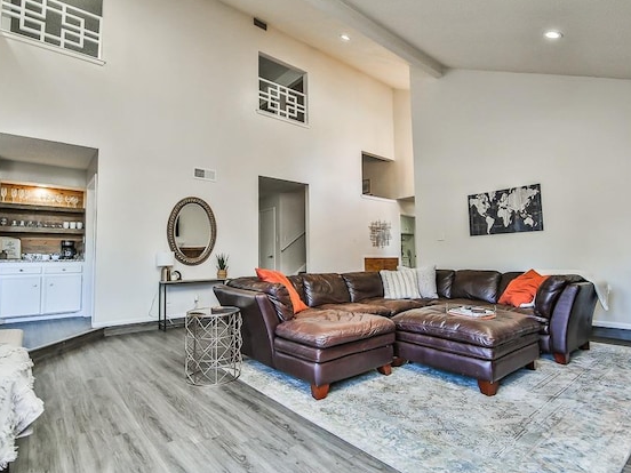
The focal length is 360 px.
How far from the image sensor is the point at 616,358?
356 centimetres

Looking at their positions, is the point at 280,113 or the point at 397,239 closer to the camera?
the point at 280,113

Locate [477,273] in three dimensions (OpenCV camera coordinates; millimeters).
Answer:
(2111, 485, 4734)

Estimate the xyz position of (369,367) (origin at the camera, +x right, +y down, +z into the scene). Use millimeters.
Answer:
(441, 1065, 2946)

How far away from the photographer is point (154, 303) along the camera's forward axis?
17.1ft

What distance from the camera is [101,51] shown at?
4832 mm

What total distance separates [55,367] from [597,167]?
6.47 meters

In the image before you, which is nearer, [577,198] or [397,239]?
[577,198]

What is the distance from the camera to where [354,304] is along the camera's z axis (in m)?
4.13

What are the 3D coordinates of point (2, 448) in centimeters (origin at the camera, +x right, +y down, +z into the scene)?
(-122, 83, 140)

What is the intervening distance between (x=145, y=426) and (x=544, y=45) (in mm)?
5240

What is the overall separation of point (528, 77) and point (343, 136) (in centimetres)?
368

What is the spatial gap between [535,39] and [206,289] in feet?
18.0

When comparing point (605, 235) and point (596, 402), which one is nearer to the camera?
point (596, 402)

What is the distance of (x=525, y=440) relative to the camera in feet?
6.58

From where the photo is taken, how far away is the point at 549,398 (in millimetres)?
2597

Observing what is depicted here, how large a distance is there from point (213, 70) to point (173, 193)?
7.23 ft

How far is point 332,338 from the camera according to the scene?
8.80 ft

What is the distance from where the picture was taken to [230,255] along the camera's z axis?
6011 mm

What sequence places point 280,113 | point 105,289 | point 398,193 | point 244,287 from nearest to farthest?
point 244,287
point 105,289
point 280,113
point 398,193

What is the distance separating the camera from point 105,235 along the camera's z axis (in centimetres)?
479

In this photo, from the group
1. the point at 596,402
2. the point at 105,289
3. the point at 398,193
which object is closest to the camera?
the point at 596,402

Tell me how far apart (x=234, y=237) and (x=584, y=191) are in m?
5.05
